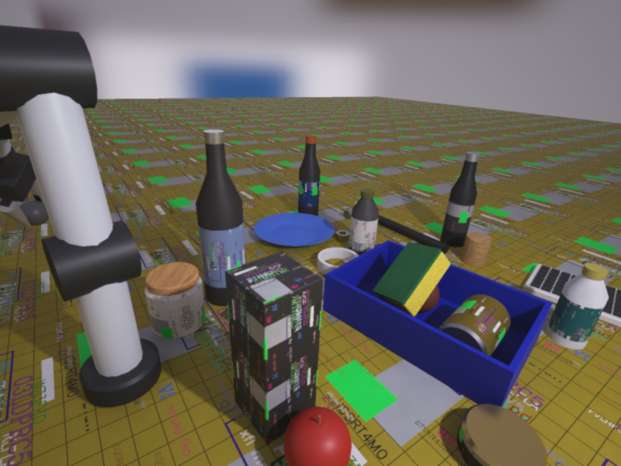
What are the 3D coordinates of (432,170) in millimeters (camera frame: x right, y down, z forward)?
(555, -284, 1578)

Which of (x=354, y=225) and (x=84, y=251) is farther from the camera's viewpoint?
(x=354, y=225)

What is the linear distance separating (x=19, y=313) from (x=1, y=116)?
0.355 m

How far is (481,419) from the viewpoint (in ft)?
1.312

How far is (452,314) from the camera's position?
0.527 metres

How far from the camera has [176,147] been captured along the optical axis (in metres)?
1.807

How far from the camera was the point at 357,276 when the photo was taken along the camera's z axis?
0.666m

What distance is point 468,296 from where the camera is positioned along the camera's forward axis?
632mm

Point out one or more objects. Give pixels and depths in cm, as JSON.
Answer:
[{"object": "can", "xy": [478, 323], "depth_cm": 49.2}, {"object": "bottle", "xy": [309, 179], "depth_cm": 95.2}, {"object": "sponge", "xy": [412, 277], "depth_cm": 55.7}]

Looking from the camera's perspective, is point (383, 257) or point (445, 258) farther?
point (383, 257)

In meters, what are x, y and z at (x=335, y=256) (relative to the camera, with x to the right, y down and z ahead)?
(0.058, 0.055, 0.801)

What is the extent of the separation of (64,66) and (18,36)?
36 mm

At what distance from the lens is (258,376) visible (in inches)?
14.39

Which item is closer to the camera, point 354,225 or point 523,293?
point 523,293

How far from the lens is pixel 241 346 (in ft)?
1.251

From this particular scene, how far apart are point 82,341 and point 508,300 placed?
0.688 metres

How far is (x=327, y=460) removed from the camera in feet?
1.096

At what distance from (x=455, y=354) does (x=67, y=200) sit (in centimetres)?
48.9
